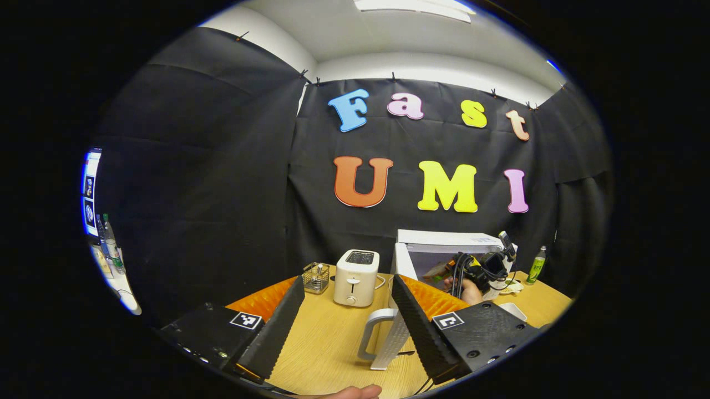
**Question:** How far is the spot at column 409, row 279 from me, looking through this camera? In millimetres, please. Leave out the unit.
**Answer:** 135

**Question:** Is the camera more than 2000 mm away from the spot at column 263, row 153? Answer yes or no.
**Answer:** No

**Question:** What distance is there between the spot at column 284, row 284 and the spot at column 343, row 120? In millimetres, please. Leave out the unit.
**Answer:** 1025

